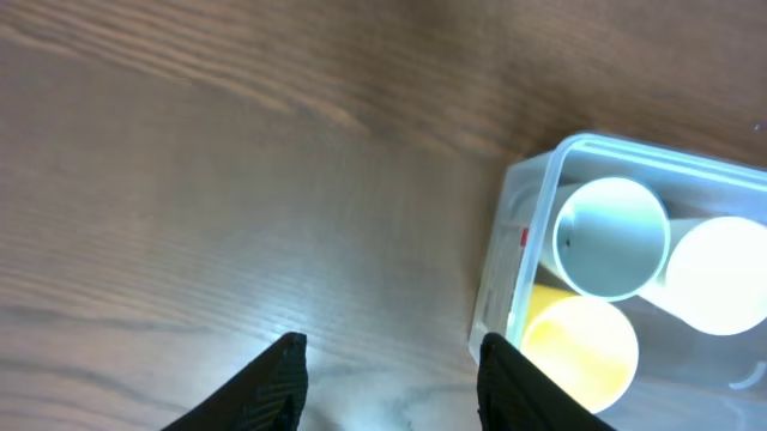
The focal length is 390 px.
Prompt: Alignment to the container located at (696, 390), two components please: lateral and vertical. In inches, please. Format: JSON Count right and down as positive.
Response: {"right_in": 11.1, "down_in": 8.8}

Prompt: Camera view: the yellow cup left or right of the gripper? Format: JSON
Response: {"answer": "right"}

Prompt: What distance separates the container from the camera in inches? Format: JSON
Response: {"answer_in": 13.7}

